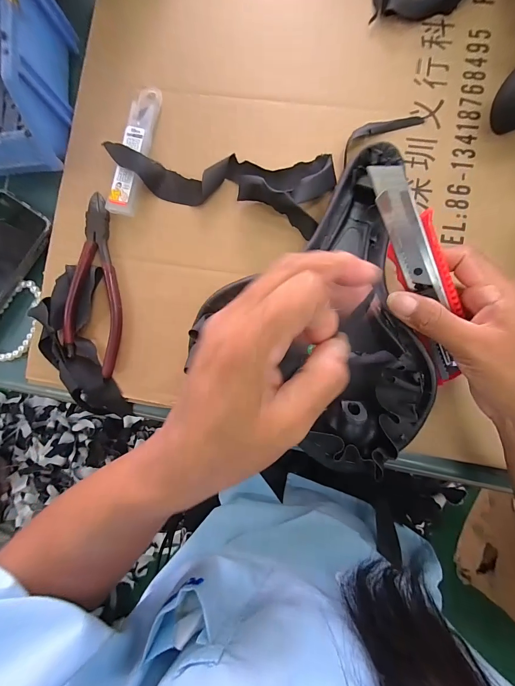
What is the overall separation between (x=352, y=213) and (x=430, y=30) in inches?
8.07

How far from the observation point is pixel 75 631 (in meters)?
0.16

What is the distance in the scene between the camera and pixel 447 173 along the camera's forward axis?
10.42 inches

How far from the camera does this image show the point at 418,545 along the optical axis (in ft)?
1.22

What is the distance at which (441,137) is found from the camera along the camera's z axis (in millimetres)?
266

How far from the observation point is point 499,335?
6.73 inches

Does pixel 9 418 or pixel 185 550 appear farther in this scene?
pixel 9 418

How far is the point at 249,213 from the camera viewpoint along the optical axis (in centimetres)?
27.6

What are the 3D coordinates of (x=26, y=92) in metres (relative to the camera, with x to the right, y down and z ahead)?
(-0.195, -0.211, 0.251)

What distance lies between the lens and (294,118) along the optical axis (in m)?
0.28

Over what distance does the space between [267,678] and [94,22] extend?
545mm

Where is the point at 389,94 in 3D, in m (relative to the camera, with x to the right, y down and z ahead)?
(0.120, -0.225, 0.270)

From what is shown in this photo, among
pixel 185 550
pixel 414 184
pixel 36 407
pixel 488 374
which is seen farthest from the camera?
pixel 36 407

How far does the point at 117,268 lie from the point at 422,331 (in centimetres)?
26.0

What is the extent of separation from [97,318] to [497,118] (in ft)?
1.28

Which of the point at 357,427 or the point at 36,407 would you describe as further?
the point at 36,407

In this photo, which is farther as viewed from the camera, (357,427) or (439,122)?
(439,122)

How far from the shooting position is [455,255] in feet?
0.63

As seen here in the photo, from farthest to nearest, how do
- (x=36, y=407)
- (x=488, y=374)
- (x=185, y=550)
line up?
(x=36, y=407) → (x=185, y=550) → (x=488, y=374)

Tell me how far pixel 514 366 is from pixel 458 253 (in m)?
0.08

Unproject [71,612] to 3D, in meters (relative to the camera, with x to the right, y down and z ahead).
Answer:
(-0.104, 0.152, 0.168)

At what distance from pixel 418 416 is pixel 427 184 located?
207mm

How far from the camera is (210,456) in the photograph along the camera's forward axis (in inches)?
4.92
